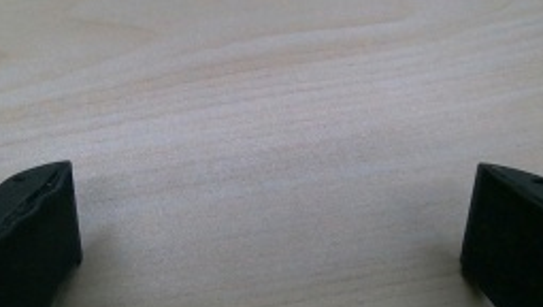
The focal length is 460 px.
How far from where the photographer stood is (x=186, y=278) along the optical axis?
0.100 meters

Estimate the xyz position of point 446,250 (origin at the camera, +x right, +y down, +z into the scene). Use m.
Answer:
(0.039, 0.022, 0.107)

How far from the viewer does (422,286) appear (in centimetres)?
10.3

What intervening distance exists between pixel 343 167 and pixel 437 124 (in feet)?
0.091

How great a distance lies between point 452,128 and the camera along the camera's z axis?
0.401 ft

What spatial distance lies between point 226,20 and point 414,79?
0.055 m

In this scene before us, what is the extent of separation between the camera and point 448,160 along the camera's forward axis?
0.386 feet

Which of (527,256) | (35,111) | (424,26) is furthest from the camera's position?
(424,26)

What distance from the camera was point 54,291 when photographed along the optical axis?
0.256 ft

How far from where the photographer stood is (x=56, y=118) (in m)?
0.117

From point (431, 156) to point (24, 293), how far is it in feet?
0.310

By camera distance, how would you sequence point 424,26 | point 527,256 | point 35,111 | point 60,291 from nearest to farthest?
point 527,256
point 60,291
point 35,111
point 424,26

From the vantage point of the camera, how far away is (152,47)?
0.426ft

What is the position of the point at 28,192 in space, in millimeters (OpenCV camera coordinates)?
(-41, 7, 75)

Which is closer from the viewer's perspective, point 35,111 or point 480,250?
point 480,250

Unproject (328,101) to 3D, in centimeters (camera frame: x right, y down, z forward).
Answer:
(1.5, -1.4, 12.4)

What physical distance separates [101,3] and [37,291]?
95 mm

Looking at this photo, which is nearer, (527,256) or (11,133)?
(527,256)

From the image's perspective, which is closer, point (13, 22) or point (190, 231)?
point (190, 231)

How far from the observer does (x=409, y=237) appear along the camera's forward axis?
0.353ft

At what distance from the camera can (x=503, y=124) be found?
0.405 feet

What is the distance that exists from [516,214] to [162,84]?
88mm

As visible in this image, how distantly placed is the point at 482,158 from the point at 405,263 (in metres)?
0.035
